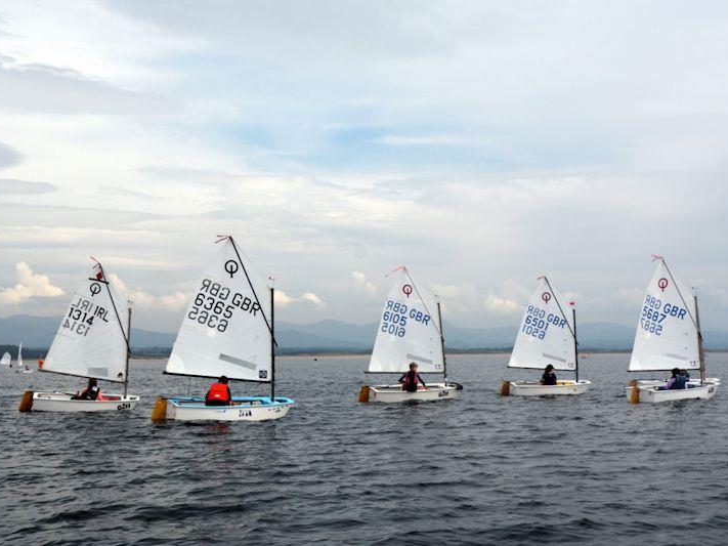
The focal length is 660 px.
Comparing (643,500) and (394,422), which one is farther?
(394,422)

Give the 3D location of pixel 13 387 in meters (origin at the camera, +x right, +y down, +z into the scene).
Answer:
(-41.80, 13.71, 78.33)

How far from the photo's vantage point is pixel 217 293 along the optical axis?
3768 centimetres

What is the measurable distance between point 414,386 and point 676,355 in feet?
66.8

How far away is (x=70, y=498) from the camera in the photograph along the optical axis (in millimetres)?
20673

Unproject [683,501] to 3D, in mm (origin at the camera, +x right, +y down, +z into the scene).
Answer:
(9586, 6861, 20188)

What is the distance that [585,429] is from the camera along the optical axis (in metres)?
35.0

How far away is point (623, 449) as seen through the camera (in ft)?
95.5

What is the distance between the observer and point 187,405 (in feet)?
115

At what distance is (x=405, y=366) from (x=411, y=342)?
1.80 metres

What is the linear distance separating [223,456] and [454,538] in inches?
527

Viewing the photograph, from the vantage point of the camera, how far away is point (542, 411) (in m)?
43.2

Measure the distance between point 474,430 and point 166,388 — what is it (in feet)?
166

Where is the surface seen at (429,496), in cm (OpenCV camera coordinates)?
(207, 708, 2110)

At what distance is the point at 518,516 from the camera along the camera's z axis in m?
18.7

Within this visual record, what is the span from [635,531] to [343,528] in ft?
24.6

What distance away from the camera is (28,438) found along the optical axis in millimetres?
31927

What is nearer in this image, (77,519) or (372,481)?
(77,519)

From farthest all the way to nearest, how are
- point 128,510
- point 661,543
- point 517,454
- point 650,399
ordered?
point 650,399 > point 517,454 > point 128,510 > point 661,543

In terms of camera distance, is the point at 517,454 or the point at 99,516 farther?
the point at 517,454

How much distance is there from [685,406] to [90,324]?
39.5m

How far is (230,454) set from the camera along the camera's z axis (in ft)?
91.4

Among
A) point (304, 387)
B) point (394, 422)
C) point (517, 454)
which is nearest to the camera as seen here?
point (517, 454)
